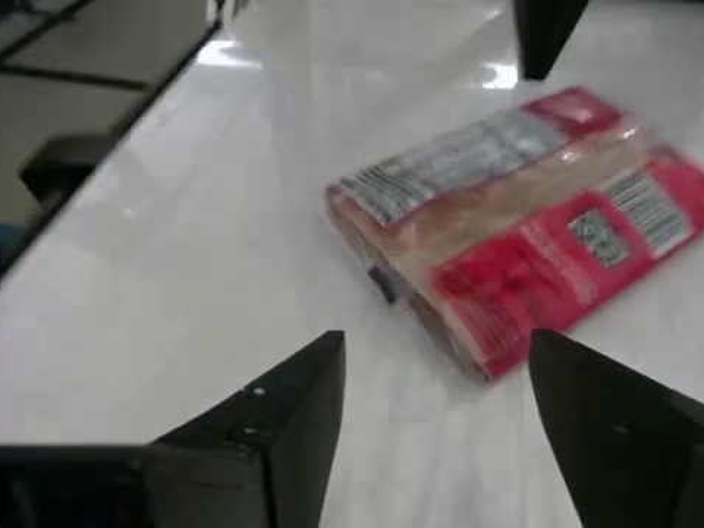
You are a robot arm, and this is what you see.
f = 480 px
[INFO] fingers to the barcode near (638, 195) forward along the tool axis: 96 mm
[INFO] Euclidean distance to the popcorn bag near (508, 222) from fingertips: 84 mm
[INFO] the barcode near (638, 195) left or right of hand: right
